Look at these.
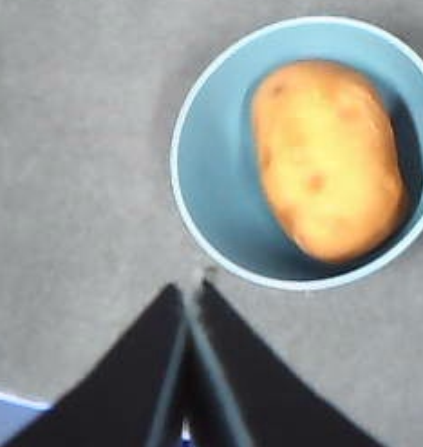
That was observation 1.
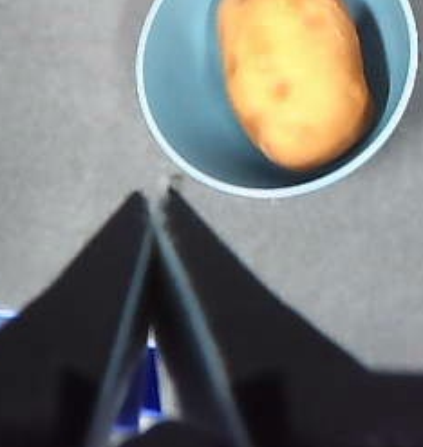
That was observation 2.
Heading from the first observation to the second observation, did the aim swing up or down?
Down
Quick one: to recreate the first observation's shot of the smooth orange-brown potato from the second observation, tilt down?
No
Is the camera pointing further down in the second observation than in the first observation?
Yes
